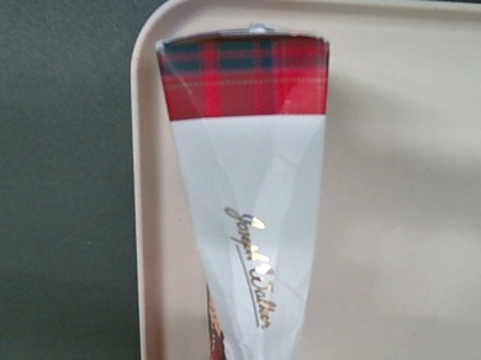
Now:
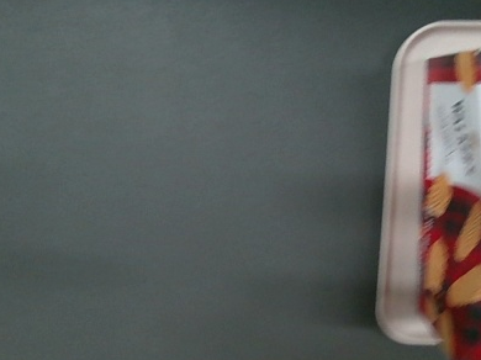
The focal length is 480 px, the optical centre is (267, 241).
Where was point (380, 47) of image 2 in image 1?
[116, 33]
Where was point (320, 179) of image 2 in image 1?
[36, 255]
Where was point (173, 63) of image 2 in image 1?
out of view
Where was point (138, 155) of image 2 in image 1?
out of view
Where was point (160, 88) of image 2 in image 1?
out of view
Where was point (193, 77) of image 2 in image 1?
out of view
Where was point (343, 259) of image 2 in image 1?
out of view
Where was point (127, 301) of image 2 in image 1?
out of view
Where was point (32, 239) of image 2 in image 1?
out of view
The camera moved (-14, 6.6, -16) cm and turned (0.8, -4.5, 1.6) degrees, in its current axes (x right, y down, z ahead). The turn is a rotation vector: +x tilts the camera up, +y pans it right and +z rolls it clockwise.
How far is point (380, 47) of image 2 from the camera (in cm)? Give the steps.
Same point in image 1: (116, 33)
Lens distortion: small
Without the rotation = (116, 33) rotated by (-0.8, 4.5, -1.6) degrees = (152, 49)
Disparity in x = 152 - 380 = -228 px
Pixels from centre = 152 - 267 = -115 px
Depth = (focal length * move right - pixels from centre * move ahead) / disparity = (480 * (-14) - (-115) * (-16)) / (-228) = (-6720 - 1840) / (-228) = -8560 / (-228) = 37.5 cm
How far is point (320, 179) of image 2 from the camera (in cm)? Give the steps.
Same point in image 1: (36, 255)
Lens distortion: small
Without the rotation = (36, 255) rotated by (-0.8, 4.5, -1.6) degrees = (81, 267)
Disparity in x = 81 - 320 = -239 px
Pixels from centre = 81 - 267 = -186 px
Depth = (focal length * move right - pixels from centre * move ahead) / disparity = (480 * (-14) - (-186) * (-16)) / (-239) = (-6720 - 2976) / (-239) = -9696 / (-239) = 40.6 cm
